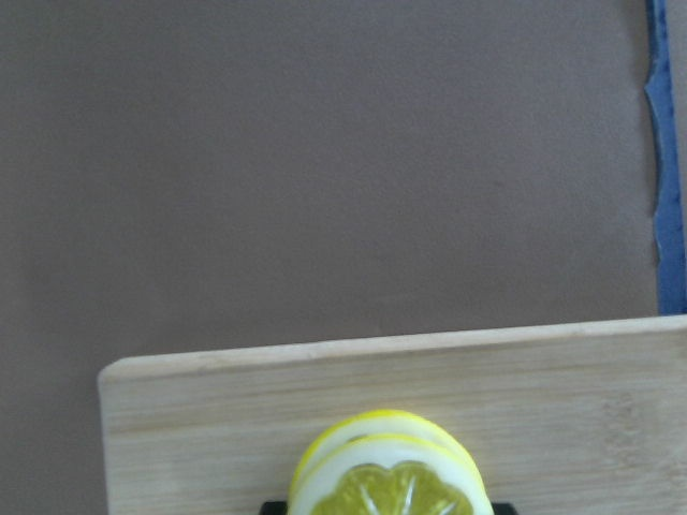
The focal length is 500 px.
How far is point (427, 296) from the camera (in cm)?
16.6
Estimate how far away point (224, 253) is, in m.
0.165
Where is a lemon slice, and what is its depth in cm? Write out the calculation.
Location: (380, 474)
Endpoints: (306, 474), (472, 474)
Apparent span = 472 - 306 = 166 px
Real span ~ 4.3 cm
Distance = focal length * real span / apparent span = 500 * 4.3 / 166 = 13.0 cm
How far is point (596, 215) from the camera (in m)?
0.166
